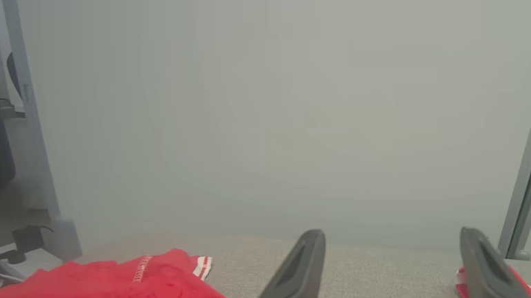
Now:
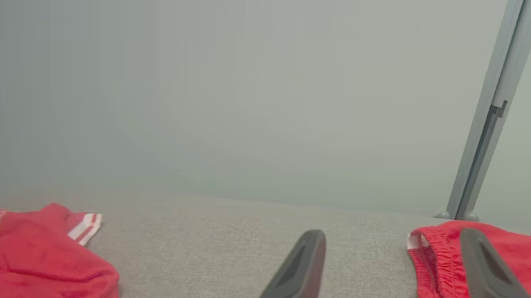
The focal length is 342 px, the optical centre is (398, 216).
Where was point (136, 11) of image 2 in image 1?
[228, 82]
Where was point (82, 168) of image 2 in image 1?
[173, 214]
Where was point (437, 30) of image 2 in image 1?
[485, 83]
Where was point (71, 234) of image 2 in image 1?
[195, 275]
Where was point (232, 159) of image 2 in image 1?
[301, 204]
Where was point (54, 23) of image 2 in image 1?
[160, 94]
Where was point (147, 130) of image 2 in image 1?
[230, 180]
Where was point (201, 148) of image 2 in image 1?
[274, 195]
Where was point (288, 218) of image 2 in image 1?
[361, 260]
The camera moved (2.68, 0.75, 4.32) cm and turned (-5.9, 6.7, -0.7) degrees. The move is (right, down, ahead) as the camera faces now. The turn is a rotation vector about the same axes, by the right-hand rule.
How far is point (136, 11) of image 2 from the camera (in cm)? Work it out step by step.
Match in image 1: (228, 82)
Lens distortion: too large to triangulate
Depth ≈ 49.8 cm
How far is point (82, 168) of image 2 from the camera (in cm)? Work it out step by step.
Match in image 1: (173, 214)
Lens distortion: too large to triangulate
Depth ≈ 59.1 cm
